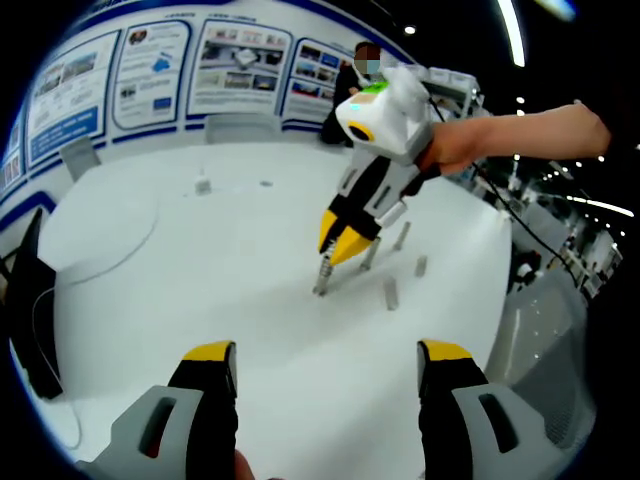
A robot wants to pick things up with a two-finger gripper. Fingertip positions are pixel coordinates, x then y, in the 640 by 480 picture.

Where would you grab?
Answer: [[406, 259], [435, 273]]

